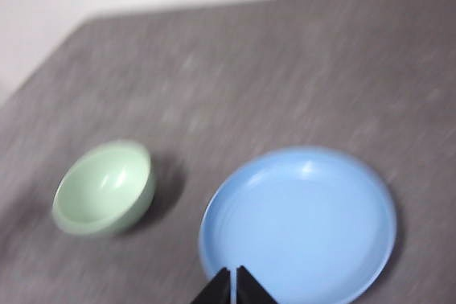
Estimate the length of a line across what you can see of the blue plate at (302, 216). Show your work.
Actual size ≈ 20.0 cm
Opposite edges: (215, 193), (385, 262)
Size in the image = sqrt((385 - 215)^2 + (262 - 193)^2) = 183 px
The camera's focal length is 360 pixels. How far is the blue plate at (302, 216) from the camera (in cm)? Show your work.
Distance = focal length * actual size / size in the image = 360 * 20.0 / 183 = 39.3 cm
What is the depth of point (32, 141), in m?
0.677
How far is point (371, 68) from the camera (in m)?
0.503
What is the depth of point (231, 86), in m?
0.581
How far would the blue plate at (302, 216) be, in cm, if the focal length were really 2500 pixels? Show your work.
Distance = focal length * actual size / size in the image = 2500 * 20.0 / 183 = 273.2 cm
